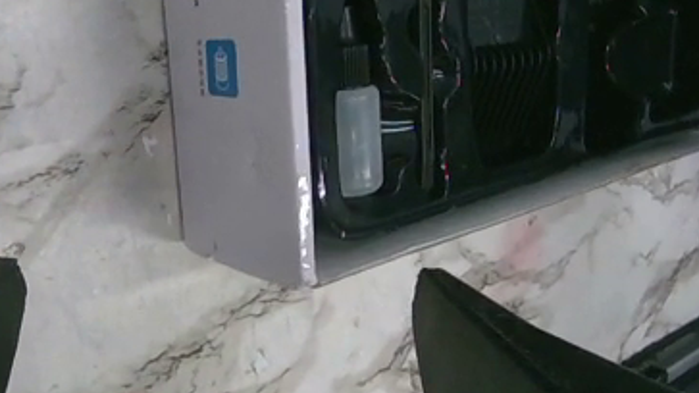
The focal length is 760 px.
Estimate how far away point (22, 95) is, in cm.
21.0
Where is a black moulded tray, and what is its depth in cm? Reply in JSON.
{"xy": [586, 14], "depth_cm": 28.0}
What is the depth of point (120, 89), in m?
0.23
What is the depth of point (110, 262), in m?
0.23
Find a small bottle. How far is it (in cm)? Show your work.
Pixel: (359, 104)
Edges: (353, 14), (361, 196)
Span in the image = √((361 - 353)² + (196 - 14)²) = 182 px
True span ≈ 5.1 cm
Distance = focal length × true span / span in the image = 760 × 5.1 / 182 = 21.3 cm
